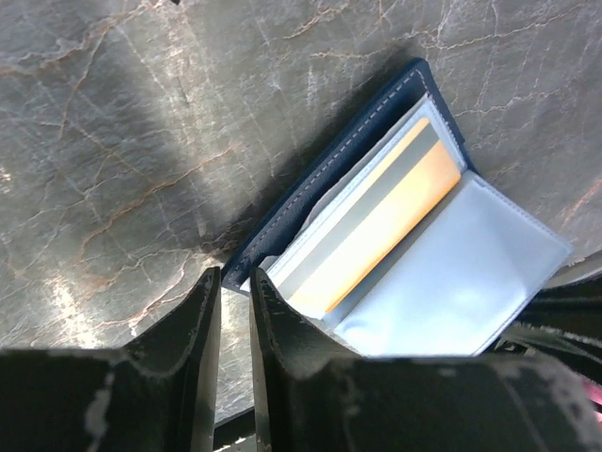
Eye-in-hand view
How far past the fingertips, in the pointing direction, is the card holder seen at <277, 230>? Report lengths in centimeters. 1.9 centimetres
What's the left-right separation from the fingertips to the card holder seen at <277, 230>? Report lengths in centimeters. Right 1.6 centimetres
